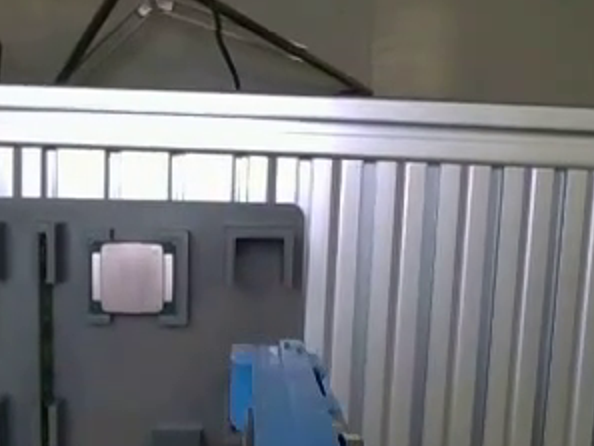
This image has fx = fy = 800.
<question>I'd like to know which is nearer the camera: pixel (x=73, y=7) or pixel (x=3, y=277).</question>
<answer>When pixel (x=73, y=7) and pixel (x=3, y=277) are compared by distance to the camera, the closer is pixel (x=3, y=277).</answer>
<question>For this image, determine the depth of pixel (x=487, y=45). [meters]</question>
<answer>From the viewpoint of this photo, pixel (x=487, y=45) is 1.34m away.</answer>
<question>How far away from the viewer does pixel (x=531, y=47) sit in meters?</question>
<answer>The depth of pixel (x=531, y=47) is 1.35m.</answer>
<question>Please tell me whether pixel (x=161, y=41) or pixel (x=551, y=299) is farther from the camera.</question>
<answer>Given pixel (x=161, y=41) and pixel (x=551, y=299), the farther one from the lens is pixel (x=161, y=41).</answer>
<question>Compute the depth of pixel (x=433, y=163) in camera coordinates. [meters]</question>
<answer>The depth of pixel (x=433, y=163) is 0.51m.</answer>
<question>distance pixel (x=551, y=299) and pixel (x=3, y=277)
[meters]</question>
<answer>The Euclidean distance from pixel (x=551, y=299) to pixel (x=3, y=277) measures 0.34m.</answer>
